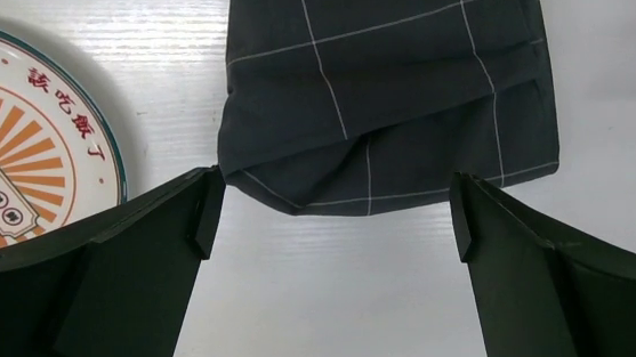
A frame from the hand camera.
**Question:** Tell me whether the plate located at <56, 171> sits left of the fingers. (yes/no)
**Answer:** Yes

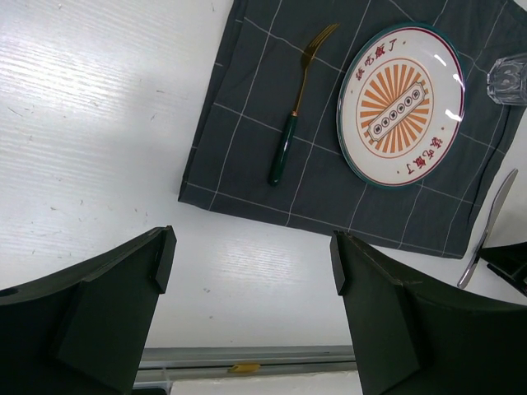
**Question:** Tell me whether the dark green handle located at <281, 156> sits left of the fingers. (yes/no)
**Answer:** No

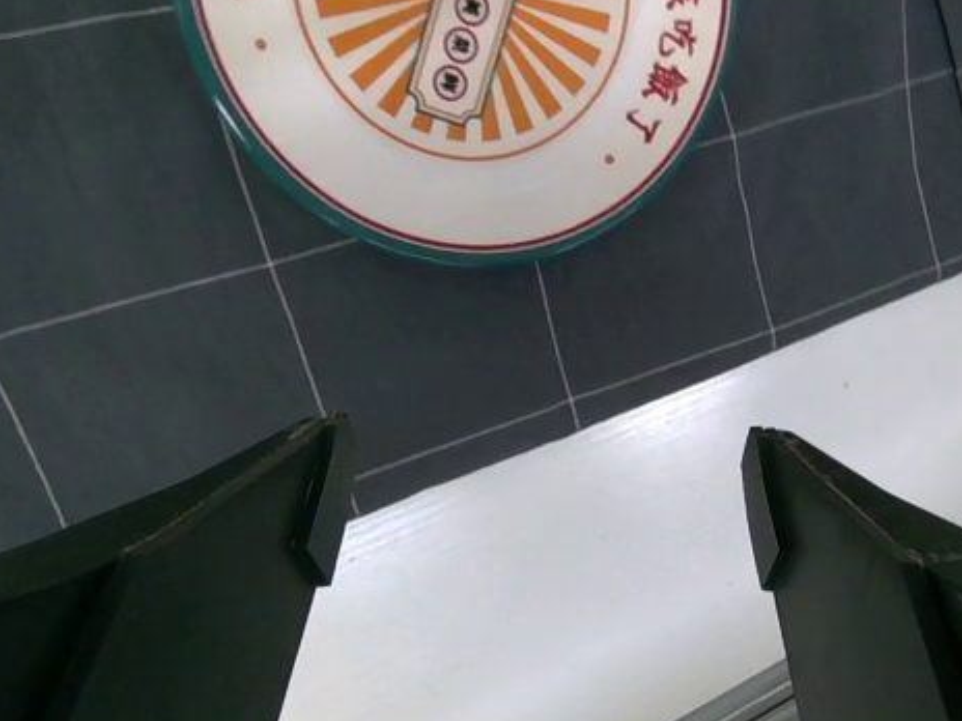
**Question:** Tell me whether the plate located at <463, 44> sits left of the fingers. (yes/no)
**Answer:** Yes

